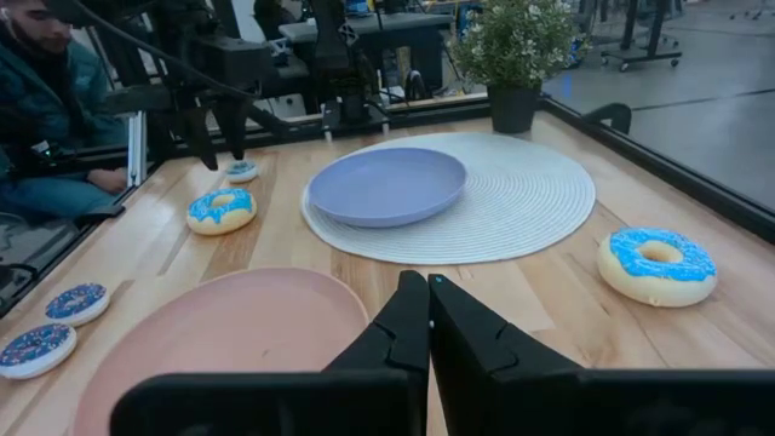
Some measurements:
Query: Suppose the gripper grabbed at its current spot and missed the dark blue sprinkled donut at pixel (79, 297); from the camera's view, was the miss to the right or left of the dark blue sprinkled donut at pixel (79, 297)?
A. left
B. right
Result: B.
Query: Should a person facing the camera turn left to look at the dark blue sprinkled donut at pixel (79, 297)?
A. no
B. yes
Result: A.
